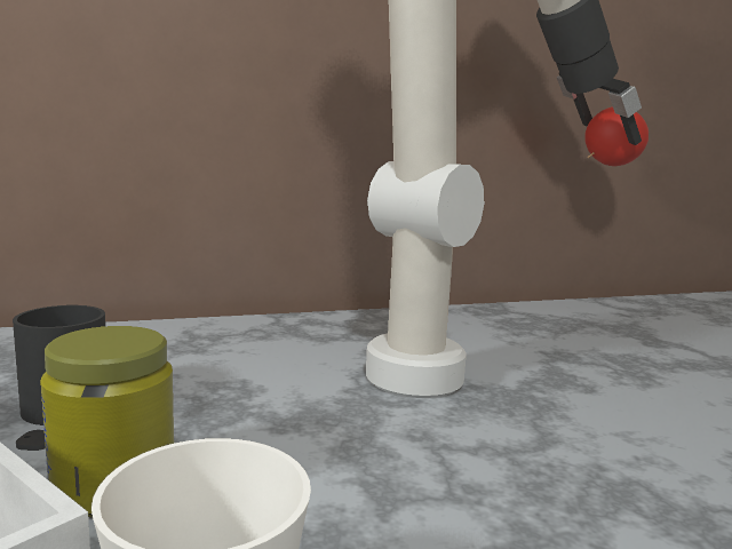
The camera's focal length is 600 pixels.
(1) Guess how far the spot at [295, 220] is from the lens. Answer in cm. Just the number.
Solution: 80.8
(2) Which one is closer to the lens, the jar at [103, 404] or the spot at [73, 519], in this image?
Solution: spot at [73, 519]
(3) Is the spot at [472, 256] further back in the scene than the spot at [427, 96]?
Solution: Yep.
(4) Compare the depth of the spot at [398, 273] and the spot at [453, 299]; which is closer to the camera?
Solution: spot at [398, 273]
